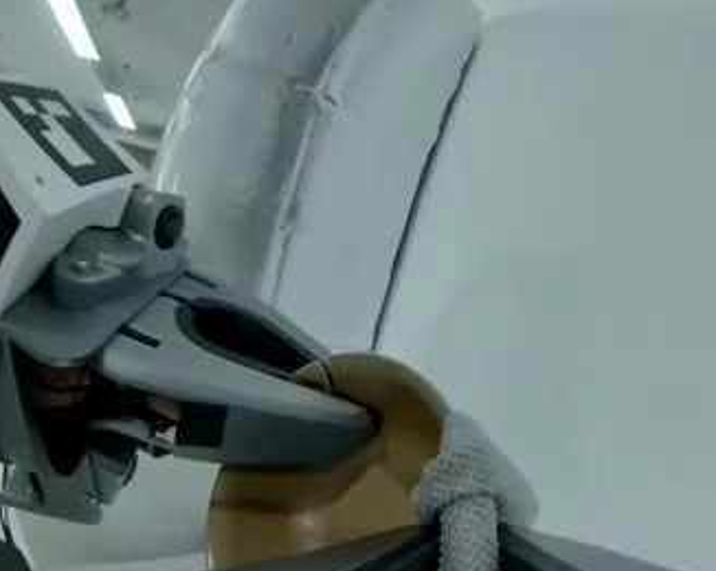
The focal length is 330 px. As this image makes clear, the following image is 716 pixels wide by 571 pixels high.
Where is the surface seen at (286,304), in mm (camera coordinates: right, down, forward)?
(-104, 26, 502)

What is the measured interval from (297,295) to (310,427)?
1.307ft

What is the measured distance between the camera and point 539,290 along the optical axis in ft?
1.06

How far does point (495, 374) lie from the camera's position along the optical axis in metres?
0.34

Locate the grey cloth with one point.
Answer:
[462, 543]

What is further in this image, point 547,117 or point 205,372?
point 547,117

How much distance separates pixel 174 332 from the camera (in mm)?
117

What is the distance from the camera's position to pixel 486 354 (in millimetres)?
362

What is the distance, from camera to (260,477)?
0.13 metres

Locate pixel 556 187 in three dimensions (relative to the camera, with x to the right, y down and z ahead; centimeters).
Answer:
(21.9, -12.3, 33.5)

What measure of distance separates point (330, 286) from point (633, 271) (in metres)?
0.41

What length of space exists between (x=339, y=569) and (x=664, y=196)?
0.36 metres

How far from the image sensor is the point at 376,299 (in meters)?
0.56

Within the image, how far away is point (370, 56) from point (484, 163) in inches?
9.47

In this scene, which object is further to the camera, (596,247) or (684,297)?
(596,247)

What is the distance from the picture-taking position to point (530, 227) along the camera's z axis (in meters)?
0.35

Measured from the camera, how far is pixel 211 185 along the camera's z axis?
0.44 m

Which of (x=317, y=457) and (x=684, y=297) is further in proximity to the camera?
(x=684, y=297)
